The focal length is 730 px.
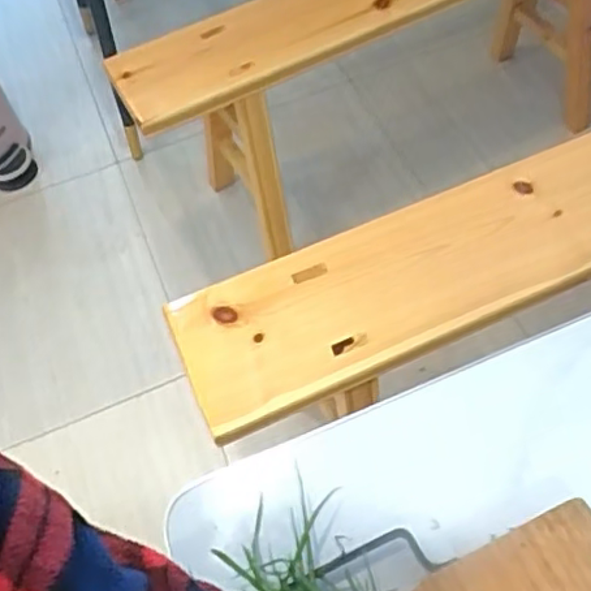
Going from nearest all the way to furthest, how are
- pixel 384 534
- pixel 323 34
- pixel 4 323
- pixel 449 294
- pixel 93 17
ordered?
pixel 384 534
pixel 449 294
pixel 323 34
pixel 4 323
pixel 93 17

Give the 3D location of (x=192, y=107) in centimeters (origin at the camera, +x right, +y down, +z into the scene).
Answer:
(-15.4, -28.0, 108.4)

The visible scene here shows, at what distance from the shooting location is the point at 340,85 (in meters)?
1.626

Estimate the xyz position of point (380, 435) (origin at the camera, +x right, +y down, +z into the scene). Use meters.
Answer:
(0.059, 0.096, 0.507)

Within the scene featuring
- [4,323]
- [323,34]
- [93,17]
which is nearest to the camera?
[323,34]

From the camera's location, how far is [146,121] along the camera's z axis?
108.5 centimetres

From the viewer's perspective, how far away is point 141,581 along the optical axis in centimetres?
35.6

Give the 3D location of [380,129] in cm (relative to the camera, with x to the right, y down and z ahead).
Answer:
(19.1, -37.1, 161.6)

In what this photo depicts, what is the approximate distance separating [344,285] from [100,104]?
3.126 feet

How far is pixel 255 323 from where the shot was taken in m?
0.892

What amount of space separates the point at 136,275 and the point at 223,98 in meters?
0.540

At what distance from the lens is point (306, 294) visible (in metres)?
0.908

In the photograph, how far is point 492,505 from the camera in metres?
0.482

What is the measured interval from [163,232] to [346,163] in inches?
16.81

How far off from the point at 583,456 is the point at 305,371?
0.399m

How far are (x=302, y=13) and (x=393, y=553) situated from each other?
3.178 feet

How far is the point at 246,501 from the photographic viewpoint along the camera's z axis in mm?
496

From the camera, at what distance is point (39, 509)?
1.177 feet

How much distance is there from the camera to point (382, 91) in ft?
5.370

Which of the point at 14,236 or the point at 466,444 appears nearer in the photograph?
the point at 466,444

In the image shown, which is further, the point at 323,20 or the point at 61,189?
the point at 61,189

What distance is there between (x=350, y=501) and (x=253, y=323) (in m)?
0.431

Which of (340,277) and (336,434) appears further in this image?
(340,277)
